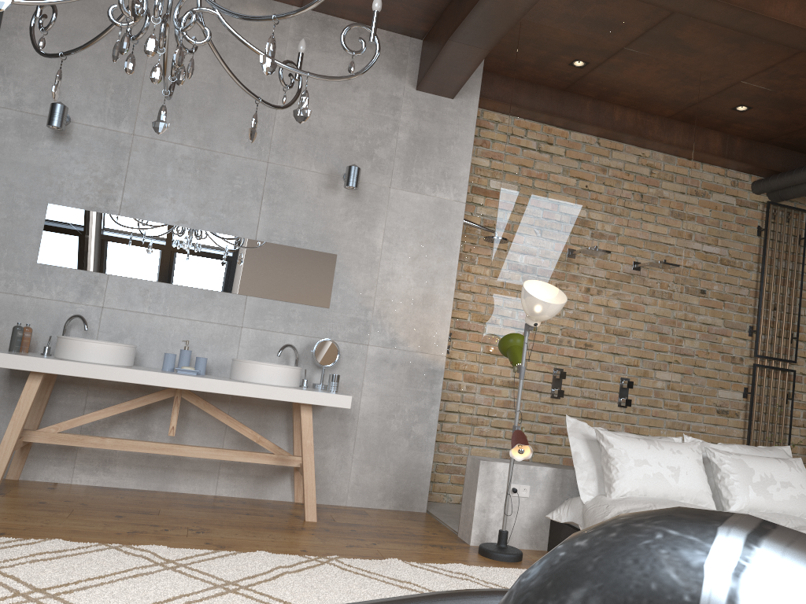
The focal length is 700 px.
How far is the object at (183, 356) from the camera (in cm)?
436.2
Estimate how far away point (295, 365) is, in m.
4.503
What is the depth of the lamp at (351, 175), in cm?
477.7
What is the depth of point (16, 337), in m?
3.988
